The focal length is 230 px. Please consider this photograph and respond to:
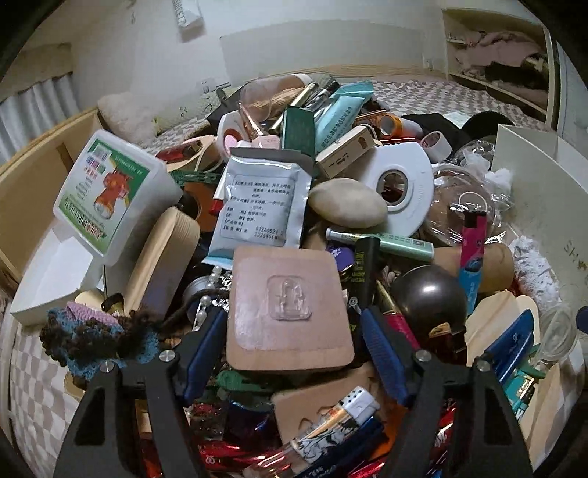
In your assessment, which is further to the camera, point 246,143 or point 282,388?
point 246,143

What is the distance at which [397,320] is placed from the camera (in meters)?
0.11

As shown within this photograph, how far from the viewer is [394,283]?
0.13 meters

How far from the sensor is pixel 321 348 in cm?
10.1

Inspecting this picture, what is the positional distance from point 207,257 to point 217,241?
0.01m

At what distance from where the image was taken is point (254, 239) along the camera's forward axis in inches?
6.06

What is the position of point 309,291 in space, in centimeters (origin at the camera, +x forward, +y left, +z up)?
(12.0, -1.0, -2.1)

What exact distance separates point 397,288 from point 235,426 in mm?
124

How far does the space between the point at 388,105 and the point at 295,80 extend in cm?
52.8

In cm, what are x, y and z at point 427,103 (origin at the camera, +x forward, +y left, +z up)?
(56.0, -47.7, 52.2)

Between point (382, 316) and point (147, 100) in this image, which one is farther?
point (147, 100)

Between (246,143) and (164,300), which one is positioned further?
(246,143)

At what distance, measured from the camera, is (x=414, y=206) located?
0.15m

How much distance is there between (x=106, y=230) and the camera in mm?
122

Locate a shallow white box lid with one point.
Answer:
(48, 279)

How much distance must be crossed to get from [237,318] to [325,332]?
4.4 centimetres

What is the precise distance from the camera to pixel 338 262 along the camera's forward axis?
0.15 metres

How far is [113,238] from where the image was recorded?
4.86 inches
